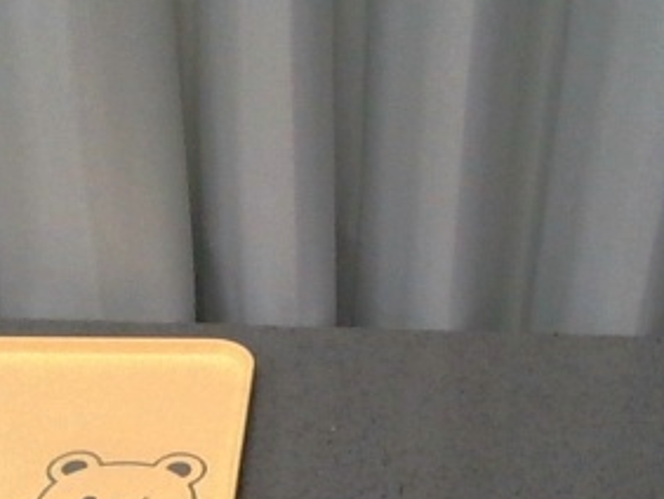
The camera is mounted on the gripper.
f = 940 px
Please report the distance between the lens and the point at <356, 309>. (Unit: mm) Reply in plain English.
Answer: The point at <356, 309> is at a depth of 776 mm.
Tell me if the point at <118, 130> is beyond 500 mm from the camera.
Answer: yes
Compute the depth of the point at <422, 67> in camera coordinates. (Unit: mm) Reply in plain English.
Answer: In camera coordinates, the point at <422, 67> has a depth of 674 mm.
From this vantage point, how far off is the point at <246, 302> in mm? Reply in plain English.
Answer: The point at <246, 302> has a depth from the camera of 747 mm.
